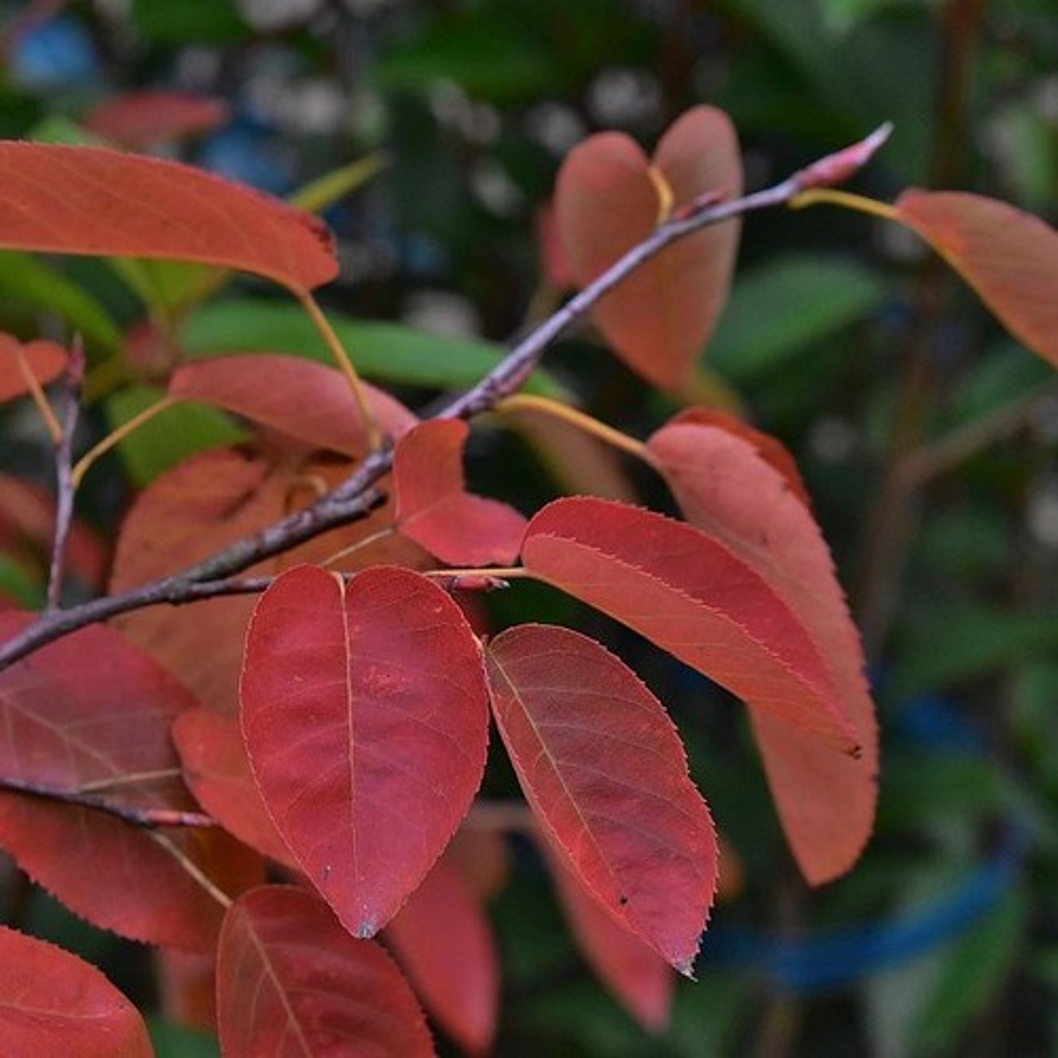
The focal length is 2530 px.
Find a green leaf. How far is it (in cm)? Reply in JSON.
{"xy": [358, 337], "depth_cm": 45.9}
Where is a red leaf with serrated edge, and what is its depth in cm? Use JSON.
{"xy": [822, 610], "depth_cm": 31.8}
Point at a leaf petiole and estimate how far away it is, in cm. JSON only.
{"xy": [574, 420], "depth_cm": 34.0}
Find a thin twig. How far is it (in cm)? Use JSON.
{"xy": [64, 470], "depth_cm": 31.8}
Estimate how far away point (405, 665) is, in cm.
27.8
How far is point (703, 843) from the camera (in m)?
0.27
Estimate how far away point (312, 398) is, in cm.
34.0
